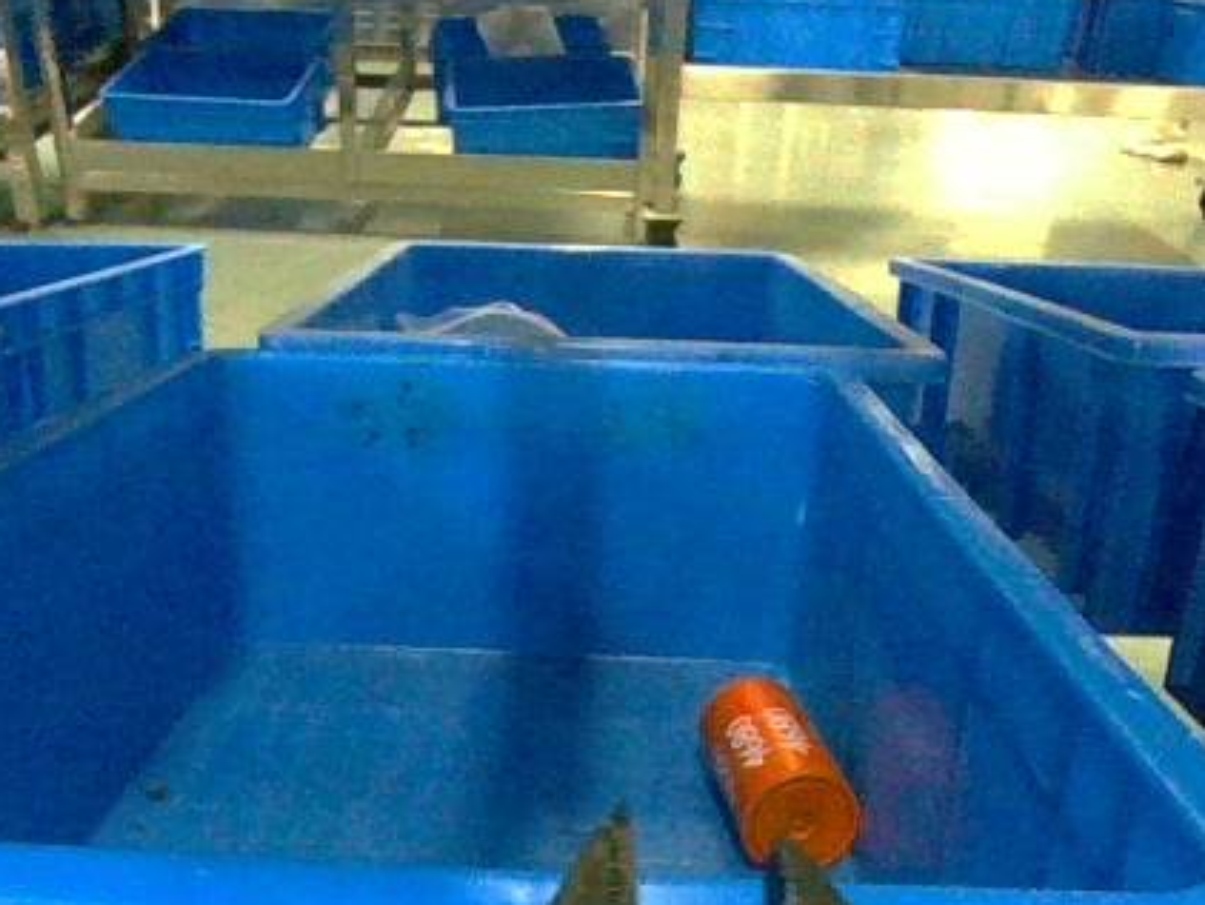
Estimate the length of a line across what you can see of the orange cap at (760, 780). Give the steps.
Physical size ≈ 4.6 cm
Edges: (720, 797), (829, 752)
Size in the image = √((829 − 720)² + (797 − 752)²) = 118 px
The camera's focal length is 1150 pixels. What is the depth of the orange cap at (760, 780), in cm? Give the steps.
Distance from the camera = focal length × physical size ÷ size in the image = 1150 × 4.6 ÷ 118 = 44.8 cm
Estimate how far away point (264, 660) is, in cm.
58.4
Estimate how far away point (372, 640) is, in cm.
60.8
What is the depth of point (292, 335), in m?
0.571
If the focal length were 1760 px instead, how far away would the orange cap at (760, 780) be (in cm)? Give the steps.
Distance from the camera = focal length × physical size ÷ size in the image = 1760 × 4.6 ÷ 118 = 68.6 cm
